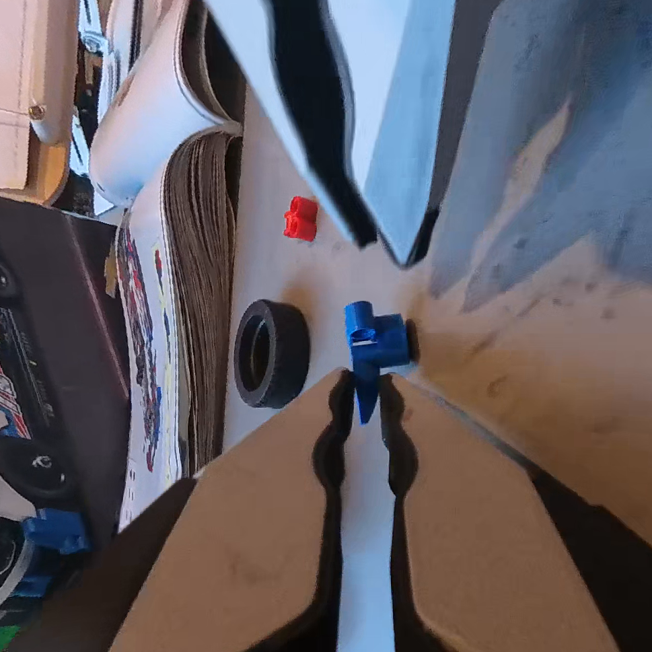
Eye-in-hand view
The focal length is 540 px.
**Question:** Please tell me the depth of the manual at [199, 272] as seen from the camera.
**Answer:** Its depth is about 11.0 in.

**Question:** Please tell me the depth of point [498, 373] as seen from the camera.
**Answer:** Its depth is about 5.0 in.

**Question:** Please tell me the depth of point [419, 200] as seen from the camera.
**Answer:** Its depth is about 4.5 in.

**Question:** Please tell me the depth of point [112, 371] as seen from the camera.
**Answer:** Its depth is about 18.1 in.

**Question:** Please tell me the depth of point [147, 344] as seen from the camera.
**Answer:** Its depth is about 14.4 in.

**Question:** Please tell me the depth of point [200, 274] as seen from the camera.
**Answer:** Its depth is about 11.0 in.

